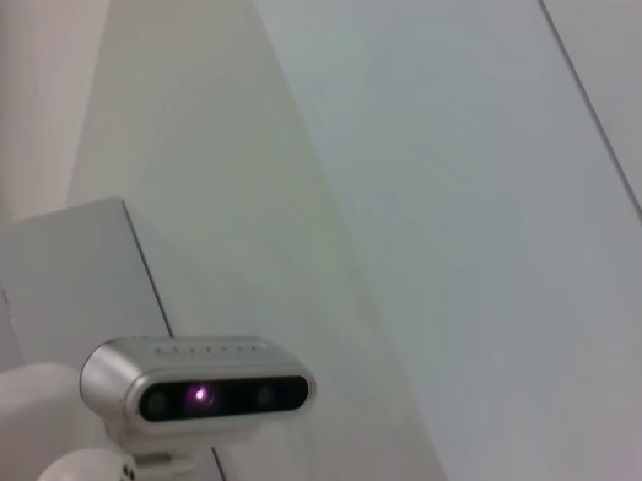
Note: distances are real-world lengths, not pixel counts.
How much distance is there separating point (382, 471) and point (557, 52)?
0.710 metres

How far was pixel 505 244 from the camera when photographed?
654 millimetres

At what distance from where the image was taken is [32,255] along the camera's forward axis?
173.1cm

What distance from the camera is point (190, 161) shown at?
4.300 ft

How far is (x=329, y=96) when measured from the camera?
82.9 cm

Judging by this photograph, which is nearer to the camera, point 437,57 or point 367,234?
point 437,57

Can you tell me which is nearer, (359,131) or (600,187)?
(600,187)

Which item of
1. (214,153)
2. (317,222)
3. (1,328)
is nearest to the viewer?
(317,222)

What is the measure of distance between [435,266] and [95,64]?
1130 mm

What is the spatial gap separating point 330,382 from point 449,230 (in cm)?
48.3

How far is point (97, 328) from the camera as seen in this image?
1739mm

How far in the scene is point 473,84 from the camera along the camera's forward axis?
2.067ft

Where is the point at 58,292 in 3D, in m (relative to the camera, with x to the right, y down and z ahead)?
(-0.600, 0.120, 1.731)

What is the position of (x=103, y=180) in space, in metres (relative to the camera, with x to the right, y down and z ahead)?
(-0.524, -0.144, 1.824)

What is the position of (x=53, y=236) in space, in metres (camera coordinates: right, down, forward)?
(-0.615, -0.010, 1.745)

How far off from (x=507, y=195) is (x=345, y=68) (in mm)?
251

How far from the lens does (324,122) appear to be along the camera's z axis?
85.3 centimetres

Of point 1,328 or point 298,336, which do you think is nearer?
point 298,336

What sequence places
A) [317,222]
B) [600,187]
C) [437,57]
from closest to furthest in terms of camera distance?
1. [600,187]
2. [437,57]
3. [317,222]

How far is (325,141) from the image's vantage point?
2.833ft

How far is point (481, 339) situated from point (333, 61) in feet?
1.092

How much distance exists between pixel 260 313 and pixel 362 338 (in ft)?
0.977

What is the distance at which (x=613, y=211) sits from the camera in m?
0.544
